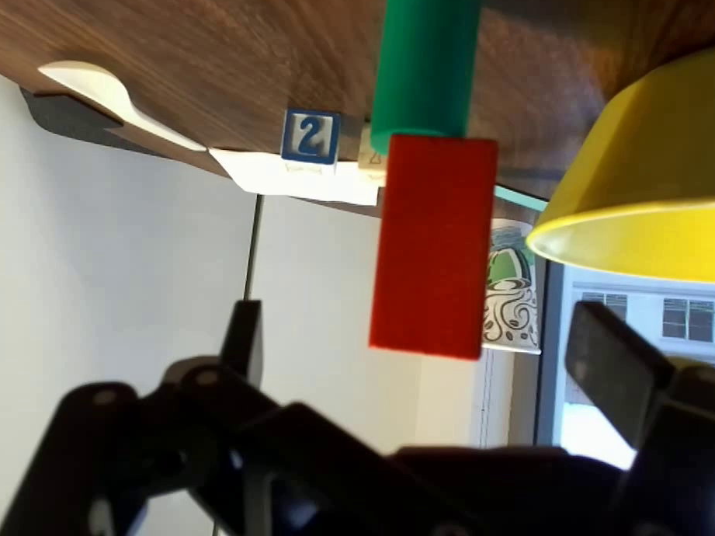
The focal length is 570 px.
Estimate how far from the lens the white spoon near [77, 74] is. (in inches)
11in

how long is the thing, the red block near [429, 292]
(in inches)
2in

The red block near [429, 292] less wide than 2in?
yes

